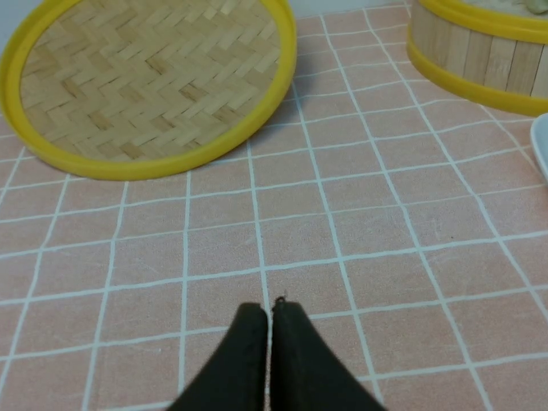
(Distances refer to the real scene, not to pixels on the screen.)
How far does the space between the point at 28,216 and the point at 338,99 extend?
26.7 centimetres

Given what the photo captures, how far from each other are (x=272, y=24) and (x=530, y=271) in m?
0.298

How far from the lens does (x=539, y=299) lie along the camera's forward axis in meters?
0.278

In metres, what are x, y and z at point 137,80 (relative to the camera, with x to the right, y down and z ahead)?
(-0.121, -0.111, 0.455)

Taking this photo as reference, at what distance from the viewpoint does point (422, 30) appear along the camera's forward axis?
455mm

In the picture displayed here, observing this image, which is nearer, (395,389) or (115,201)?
(395,389)

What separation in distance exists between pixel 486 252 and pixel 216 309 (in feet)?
0.528

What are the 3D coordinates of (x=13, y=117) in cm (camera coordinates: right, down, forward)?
(-21.4, -7.2, 42.1)

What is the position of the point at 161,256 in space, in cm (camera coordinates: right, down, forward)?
(-7.1, 3.2, 32.4)

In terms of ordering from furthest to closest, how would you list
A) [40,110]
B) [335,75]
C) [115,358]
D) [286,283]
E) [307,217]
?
[335,75] > [40,110] > [307,217] > [286,283] > [115,358]

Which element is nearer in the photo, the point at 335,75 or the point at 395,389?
the point at 395,389

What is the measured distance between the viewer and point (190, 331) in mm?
280

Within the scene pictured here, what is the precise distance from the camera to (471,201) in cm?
33.8

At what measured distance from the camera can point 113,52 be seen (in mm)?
470

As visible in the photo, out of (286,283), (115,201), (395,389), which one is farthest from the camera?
(115,201)

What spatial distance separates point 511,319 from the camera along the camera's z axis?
0.270m

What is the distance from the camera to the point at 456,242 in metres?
0.314

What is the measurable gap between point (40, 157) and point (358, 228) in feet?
0.835

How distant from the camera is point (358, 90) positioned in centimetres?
45.9

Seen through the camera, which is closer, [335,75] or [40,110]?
[40,110]

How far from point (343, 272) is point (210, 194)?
11.7 centimetres

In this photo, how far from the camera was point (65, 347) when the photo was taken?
278 millimetres

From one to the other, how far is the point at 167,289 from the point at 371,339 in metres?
0.121
